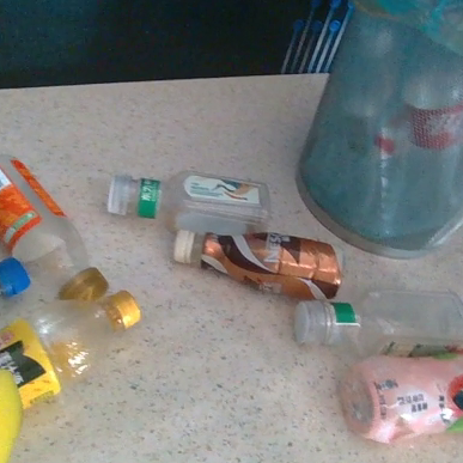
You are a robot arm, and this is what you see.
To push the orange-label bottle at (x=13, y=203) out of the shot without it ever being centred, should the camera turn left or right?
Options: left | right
right
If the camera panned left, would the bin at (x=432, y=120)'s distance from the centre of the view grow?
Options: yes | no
yes
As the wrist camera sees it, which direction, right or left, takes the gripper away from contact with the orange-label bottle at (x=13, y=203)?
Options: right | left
right
